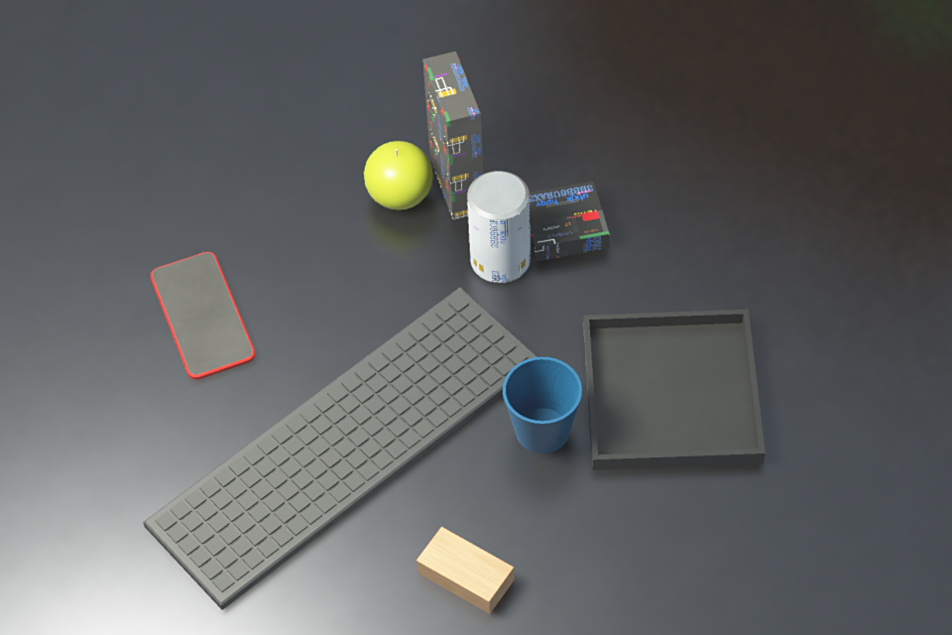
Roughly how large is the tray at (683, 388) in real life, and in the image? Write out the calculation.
Real size ≈ 17.9 cm
Opposite edges: (587, 392), (757, 386)
Size in pixels = √((757 − 587)² + (392 − 386)²) = 170 px
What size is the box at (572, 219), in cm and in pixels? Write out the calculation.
Real size ≈ 8.3 cm
Opposite edges: (530, 227), (603, 214)
Size in pixels = √((603 − 530)² + (227 − 214)²) = 74 px
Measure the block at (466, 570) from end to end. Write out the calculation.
Real size ≈ 9.2 cm
Opposite edges: (426, 547), (503, 591)
Size in pixels = √((503 − 426)² + (591 − 547)²) = 89 px
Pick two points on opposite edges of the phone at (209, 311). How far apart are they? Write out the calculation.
Real size ≈ 7.5 cm
Opposite edges: (169, 328), (234, 302)
Size in pixels = √((234 − 169)² + (328 − 302)²) = 70 px
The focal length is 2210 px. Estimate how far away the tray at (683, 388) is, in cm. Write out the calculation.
Distance = focal length × real size ÷ size in pixels = 2210 × 17.9 ÷ 170 = 232.7 cm
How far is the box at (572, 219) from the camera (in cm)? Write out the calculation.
Distance = focal length × real size ÷ size in pixels = 2210 × 8.3 ÷ 74 = 247.9 cm
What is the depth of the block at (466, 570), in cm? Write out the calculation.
Distance = focal length × real size ÷ size in pixels = 2210 × 9.2 ÷ 89 = 228.4 cm
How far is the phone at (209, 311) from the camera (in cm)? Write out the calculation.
Distance = focal length × real size ÷ size in pixels = 2210 × 7.5 ÷ 70 = 236.8 cm
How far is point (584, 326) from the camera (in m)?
2.371
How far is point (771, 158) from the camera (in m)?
2.522
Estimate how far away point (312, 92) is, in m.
2.598
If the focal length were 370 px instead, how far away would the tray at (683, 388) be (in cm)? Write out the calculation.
Distance = focal length × real size ÷ size in pixels = 370 × 17.9 ÷ 170 = 39.0 cm
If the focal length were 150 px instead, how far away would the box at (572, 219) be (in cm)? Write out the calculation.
Distance = focal length × real size ÷ size in pixels = 150 × 8.3 ÷ 74 = 16.8 cm
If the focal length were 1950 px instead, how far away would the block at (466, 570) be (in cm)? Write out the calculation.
Distance = focal length × real size ÷ size in pixels = 1950 × 9.2 ÷ 89 = 201.6 cm
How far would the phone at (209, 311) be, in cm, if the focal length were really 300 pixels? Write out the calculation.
Distance = focal length × real size ÷ size in pixels = 300 × 7.5 ÷ 70 = 32.1 cm
